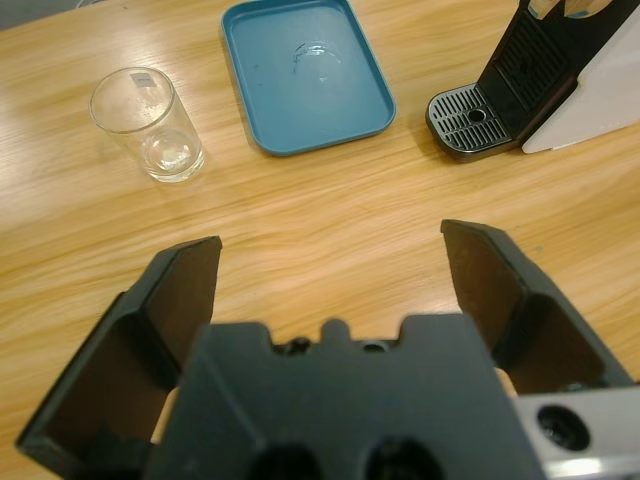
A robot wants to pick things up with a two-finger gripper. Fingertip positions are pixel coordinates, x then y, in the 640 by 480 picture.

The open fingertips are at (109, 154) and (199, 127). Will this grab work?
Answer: Yes

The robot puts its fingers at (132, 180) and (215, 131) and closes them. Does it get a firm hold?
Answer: No

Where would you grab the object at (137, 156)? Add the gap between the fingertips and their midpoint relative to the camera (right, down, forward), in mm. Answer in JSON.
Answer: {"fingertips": [[105, 147], [190, 98]], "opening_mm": 90, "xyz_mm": [-167, -128, 277]}

